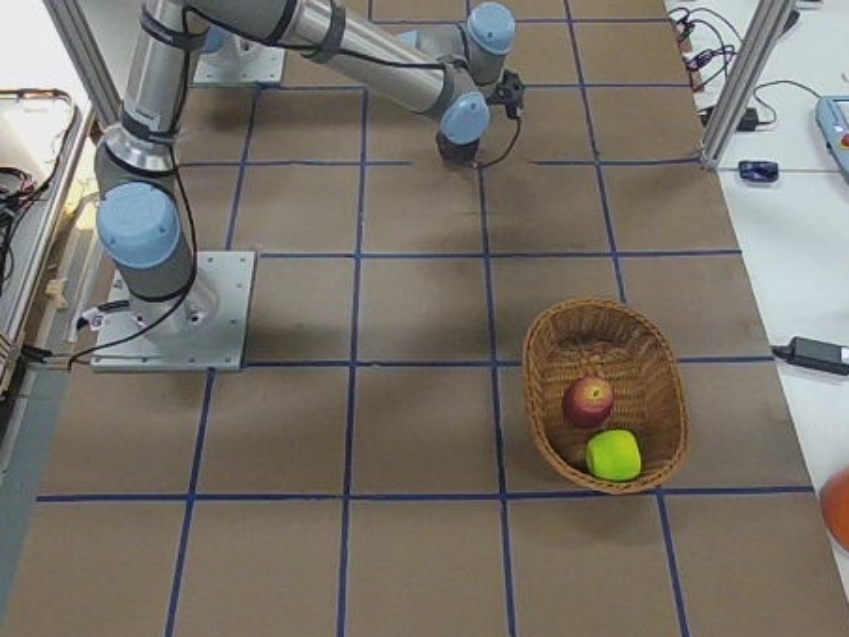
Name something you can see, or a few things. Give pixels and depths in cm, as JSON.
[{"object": "black power brick", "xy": [801, 350], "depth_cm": 126.1}, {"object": "small blue device", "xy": [748, 170], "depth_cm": 149.4}]
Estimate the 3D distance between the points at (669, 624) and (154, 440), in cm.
82.7
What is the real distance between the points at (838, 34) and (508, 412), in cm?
146.6
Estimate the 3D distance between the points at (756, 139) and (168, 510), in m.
1.457
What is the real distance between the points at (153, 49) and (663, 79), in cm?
112.3
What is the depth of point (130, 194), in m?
1.046
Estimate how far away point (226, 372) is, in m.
1.177
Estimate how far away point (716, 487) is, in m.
1.063
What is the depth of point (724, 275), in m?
1.269
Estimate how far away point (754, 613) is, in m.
0.972
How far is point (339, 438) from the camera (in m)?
1.114
